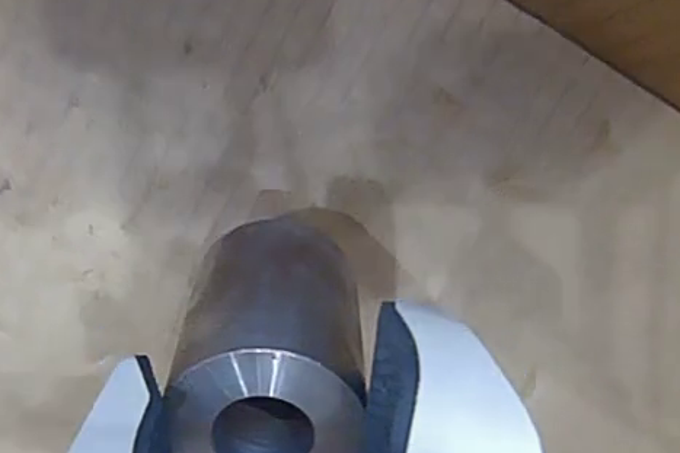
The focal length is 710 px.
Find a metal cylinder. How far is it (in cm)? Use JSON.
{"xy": [265, 391], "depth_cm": 11.3}
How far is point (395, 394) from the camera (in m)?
0.11
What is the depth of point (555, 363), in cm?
18.9
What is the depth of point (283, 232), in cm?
16.4
